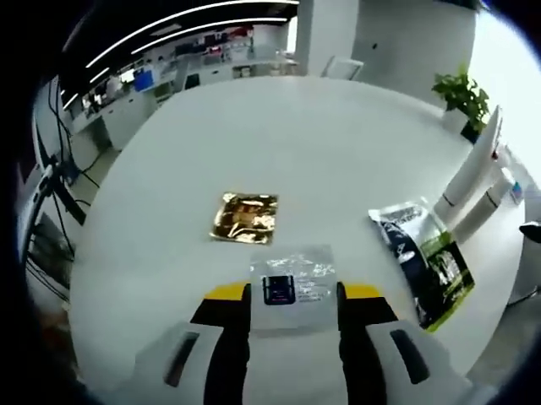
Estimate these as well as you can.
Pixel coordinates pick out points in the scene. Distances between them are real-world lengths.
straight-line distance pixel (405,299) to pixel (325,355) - 9 cm
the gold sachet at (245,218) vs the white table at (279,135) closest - the gold sachet
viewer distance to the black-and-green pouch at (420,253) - 16 cm
